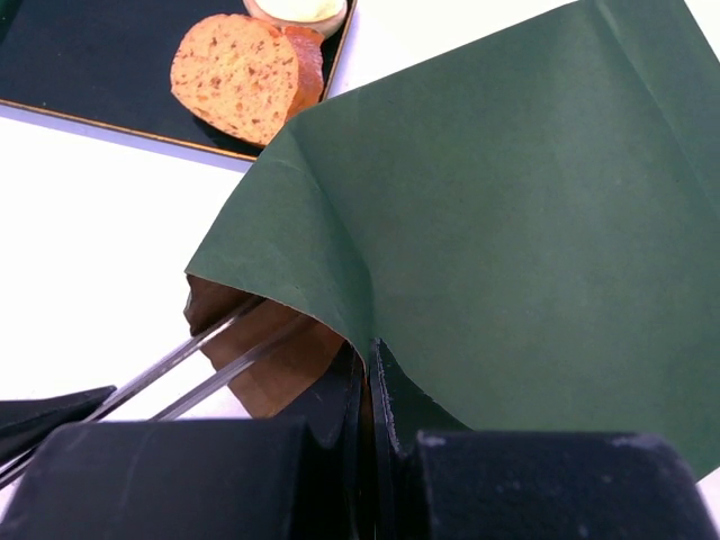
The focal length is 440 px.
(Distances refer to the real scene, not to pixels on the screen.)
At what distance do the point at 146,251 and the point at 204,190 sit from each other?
0.06 meters

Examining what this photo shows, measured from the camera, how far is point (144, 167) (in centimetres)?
34.6

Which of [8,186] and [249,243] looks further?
[8,186]

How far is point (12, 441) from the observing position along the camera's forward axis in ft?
0.49

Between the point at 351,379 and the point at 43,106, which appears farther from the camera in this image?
the point at 43,106

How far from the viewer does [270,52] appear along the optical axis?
30.2cm

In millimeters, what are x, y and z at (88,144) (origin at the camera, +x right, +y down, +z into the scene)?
(-225, -106, 351)

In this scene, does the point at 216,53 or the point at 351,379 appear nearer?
the point at 351,379

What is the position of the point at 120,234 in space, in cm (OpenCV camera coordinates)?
(-18.9, -3.2, 33.5)

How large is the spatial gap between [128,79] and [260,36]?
0.13m

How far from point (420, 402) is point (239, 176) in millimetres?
295

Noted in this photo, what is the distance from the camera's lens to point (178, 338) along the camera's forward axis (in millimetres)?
318

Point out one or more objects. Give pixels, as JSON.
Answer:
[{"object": "green paper", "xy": [506, 203]}]

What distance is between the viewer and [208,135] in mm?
337

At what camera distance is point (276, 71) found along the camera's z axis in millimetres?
302

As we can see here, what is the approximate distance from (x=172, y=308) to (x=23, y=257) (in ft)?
0.41

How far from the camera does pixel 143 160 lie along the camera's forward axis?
1.139 feet

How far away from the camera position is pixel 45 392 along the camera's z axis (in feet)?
1.02
